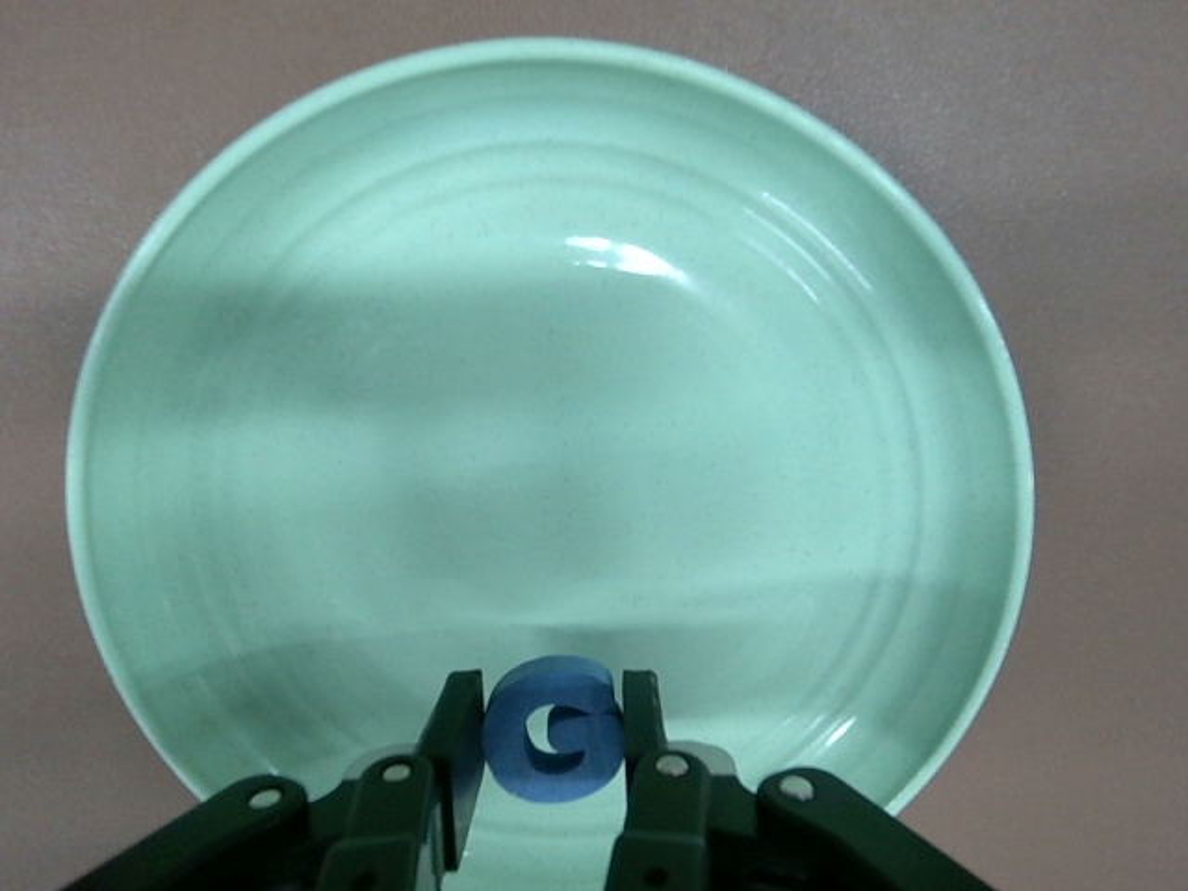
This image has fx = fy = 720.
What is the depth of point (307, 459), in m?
0.166
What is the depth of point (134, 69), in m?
0.149
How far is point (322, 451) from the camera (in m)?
0.166
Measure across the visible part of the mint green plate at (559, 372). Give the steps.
True span: about 18.6 cm
Edges: (72, 410), (1028, 433)
Apparent span = sqrt((1028 - 72)^2 + (433 - 410)^2) = 956 px
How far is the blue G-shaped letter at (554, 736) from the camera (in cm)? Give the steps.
True span: about 3.0 cm
Edges: (554, 656), (554, 802)
Apparent span = 802 - 656 = 146 px
Distance from the camera = focal length * true span / apparent span = 720 * 3.0 / 146 = 14.8 cm
